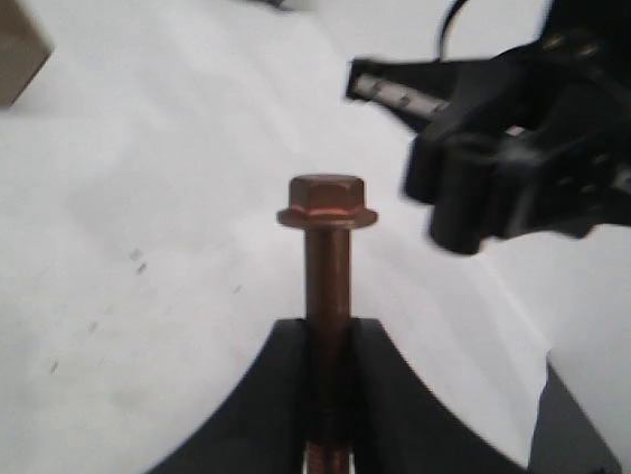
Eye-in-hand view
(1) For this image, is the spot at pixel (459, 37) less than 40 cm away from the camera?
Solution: Nope.
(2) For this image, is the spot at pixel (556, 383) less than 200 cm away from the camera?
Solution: Yep.
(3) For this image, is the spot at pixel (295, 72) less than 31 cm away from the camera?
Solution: Nope.
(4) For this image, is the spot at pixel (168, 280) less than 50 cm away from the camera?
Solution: Yep.
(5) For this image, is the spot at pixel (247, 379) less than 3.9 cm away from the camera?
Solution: Nope.
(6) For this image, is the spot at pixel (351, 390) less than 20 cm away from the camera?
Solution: Yep.
